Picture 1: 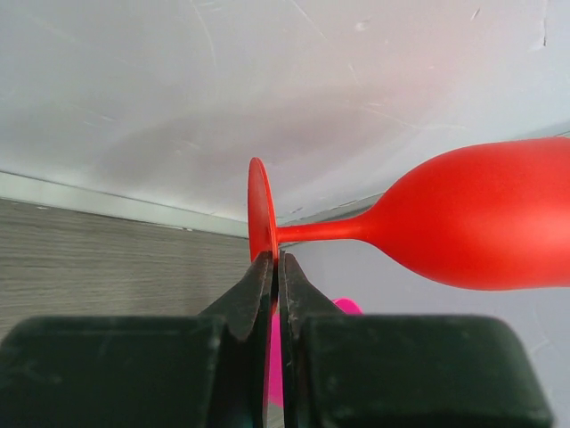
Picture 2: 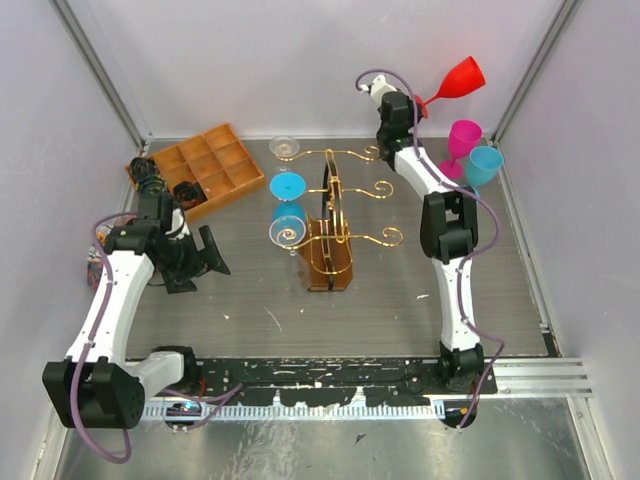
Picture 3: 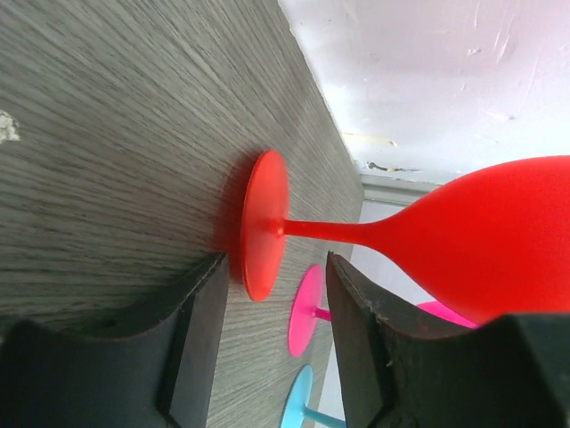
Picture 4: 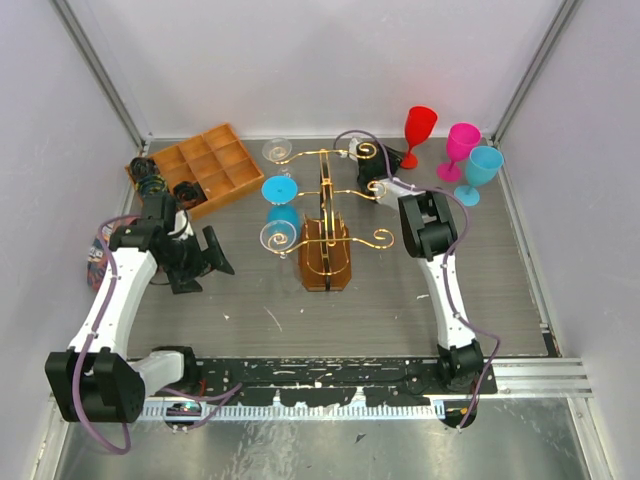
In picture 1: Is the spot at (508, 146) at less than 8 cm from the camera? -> nope
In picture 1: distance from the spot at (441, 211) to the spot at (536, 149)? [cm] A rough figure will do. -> 6 cm
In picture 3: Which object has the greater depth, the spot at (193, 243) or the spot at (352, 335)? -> the spot at (193, 243)
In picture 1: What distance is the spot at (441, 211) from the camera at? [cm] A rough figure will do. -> 16 cm
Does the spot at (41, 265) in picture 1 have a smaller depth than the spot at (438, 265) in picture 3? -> nope
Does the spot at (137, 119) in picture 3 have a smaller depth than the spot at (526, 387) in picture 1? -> nope
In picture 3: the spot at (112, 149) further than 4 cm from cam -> yep
